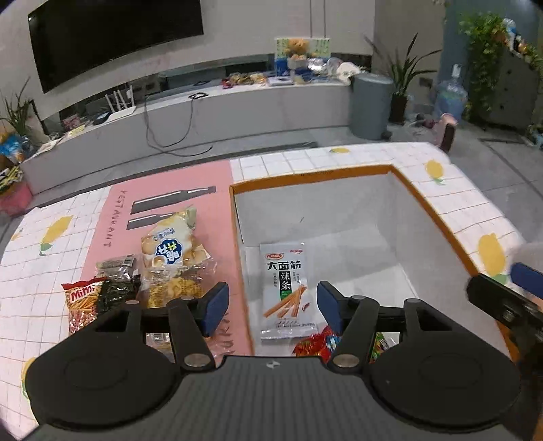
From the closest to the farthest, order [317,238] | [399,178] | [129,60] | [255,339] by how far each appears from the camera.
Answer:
[255,339] → [399,178] → [317,238] → [129,60]

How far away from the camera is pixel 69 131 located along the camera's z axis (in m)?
1.290

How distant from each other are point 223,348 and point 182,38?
1.567 m

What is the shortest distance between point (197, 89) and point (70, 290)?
1541mm

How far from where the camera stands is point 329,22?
49.17 inches

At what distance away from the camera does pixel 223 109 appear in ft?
4.392

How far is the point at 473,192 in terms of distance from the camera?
42.7cm

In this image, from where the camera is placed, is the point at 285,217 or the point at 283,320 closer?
the point at 283,320

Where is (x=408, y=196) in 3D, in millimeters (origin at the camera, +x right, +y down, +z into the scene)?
(163, -37, 275)

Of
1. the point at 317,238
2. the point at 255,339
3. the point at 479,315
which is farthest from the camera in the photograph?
the point at 317,238

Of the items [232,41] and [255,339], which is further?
[232,41]

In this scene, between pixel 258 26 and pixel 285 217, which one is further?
pixel 258 26

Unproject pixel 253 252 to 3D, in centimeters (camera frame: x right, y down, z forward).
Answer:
(-2.7, 3.5, 34.3)

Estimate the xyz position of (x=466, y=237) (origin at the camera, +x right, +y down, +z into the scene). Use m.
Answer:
(0.327, 0.017, 0.339)

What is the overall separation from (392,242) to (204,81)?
163.0 cm

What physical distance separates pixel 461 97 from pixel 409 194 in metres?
2.097

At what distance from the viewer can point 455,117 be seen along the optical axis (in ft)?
5.238

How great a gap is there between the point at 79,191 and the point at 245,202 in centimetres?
155.8

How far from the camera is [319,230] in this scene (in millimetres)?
353

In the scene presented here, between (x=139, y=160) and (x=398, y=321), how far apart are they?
66.12 inches

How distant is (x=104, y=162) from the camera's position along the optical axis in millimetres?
1342

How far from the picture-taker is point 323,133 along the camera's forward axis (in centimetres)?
151.5

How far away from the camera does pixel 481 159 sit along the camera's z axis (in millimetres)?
1310
